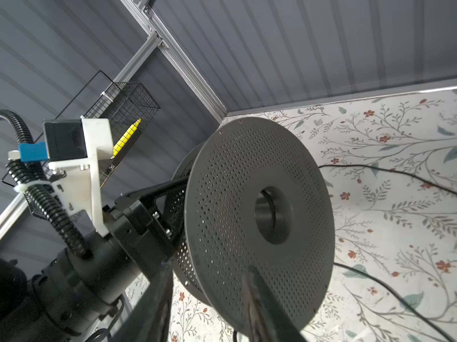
Input: Is the grey spool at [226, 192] less than 140 millimetres from where the fingers end?
Output: yes
